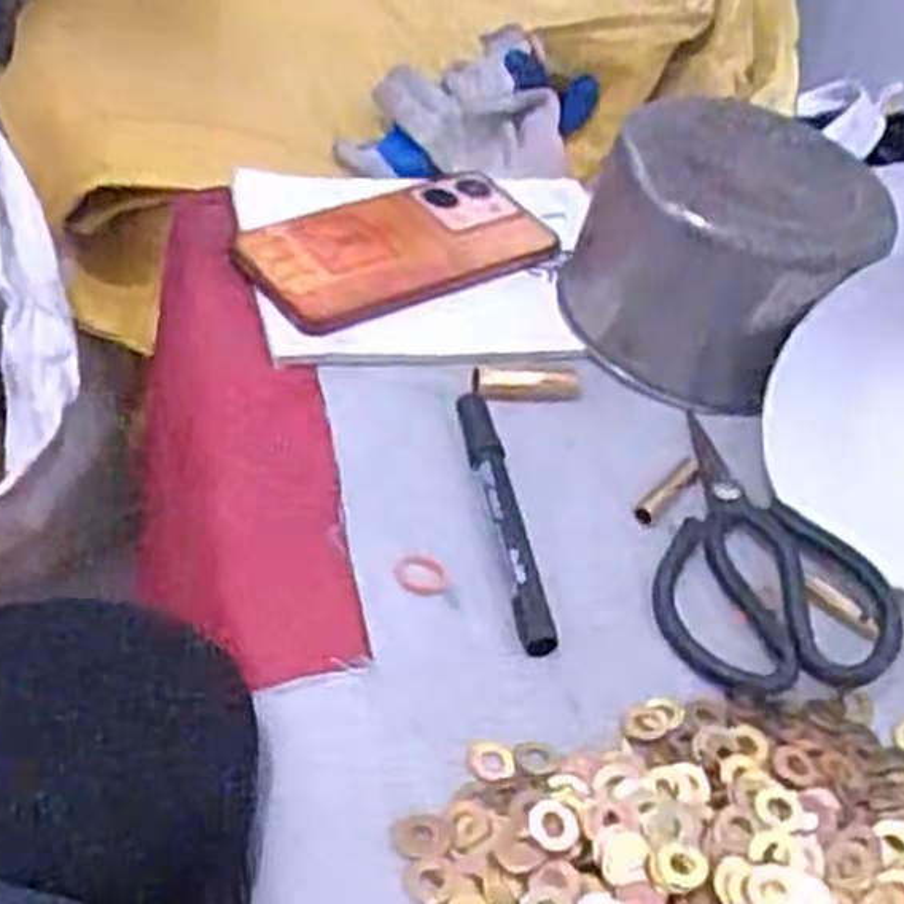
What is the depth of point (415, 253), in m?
0.649
